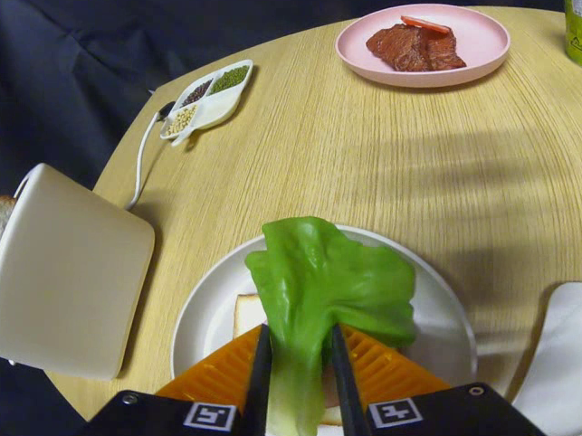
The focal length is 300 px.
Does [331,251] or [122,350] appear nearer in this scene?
[331,251]

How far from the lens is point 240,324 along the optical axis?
0.607 ft

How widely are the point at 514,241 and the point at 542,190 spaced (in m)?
0.053

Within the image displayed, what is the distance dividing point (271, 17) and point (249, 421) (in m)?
0.727

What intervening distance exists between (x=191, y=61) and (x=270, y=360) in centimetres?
91.3

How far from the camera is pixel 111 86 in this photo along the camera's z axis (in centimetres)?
74.7

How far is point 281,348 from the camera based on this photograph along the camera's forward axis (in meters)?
0.139

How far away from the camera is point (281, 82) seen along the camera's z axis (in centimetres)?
37.2

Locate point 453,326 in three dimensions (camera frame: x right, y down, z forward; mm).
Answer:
(88, 69, 134)

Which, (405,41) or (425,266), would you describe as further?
(405,41)

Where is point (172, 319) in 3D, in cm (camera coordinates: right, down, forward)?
(-11.6, 11.5, 26.0)

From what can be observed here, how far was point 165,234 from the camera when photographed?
0.328 meters

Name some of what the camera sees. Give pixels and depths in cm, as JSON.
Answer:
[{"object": "leafy greens", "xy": [328, 282], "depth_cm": 15.6}, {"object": "bench", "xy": [481, 160], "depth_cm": 19.2}, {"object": "round plate", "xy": [444, 306], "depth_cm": 14.1}, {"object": "toaster", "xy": [66, 273], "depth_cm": 20.6}]

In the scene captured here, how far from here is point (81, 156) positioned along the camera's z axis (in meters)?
0.782

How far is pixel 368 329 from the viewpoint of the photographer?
14.2 cm

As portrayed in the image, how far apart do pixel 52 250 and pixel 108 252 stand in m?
0.061

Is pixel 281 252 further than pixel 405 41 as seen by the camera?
No

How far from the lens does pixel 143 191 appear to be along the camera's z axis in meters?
0.403
